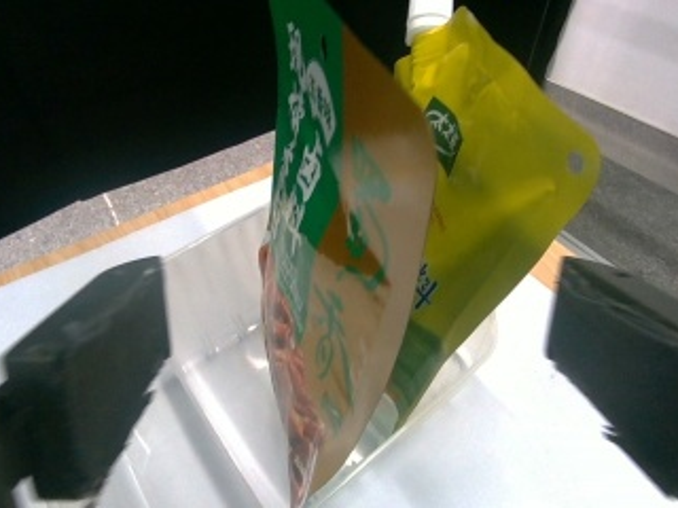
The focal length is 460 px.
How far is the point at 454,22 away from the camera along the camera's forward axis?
7.52 inches

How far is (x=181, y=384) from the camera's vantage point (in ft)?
0.991

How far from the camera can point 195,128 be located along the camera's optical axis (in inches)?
49.59

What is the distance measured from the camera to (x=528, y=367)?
1.008ft

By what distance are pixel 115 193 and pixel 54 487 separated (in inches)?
59.27

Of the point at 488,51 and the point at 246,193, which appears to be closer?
the point at 488,51

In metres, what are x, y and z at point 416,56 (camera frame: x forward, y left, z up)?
(0.207, -0.034, 0.089)

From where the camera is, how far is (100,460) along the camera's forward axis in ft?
0.211

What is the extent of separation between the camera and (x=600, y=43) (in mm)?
1456

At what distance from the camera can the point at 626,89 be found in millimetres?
1471

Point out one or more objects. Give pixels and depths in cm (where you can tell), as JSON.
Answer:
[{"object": "yellow pouch", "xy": [494, 178], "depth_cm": 16.2}, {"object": "green pouch", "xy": [337, 263]}]

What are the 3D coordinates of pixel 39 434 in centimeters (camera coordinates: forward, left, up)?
(5.8, 3.9, -2.4)

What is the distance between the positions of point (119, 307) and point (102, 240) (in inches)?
15.31

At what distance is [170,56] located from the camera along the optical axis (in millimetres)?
1074

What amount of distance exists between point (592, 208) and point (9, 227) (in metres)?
1.582

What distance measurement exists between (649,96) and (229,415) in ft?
5.330

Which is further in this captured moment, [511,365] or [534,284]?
[534,284]

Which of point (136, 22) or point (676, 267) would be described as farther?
point (676, 267)
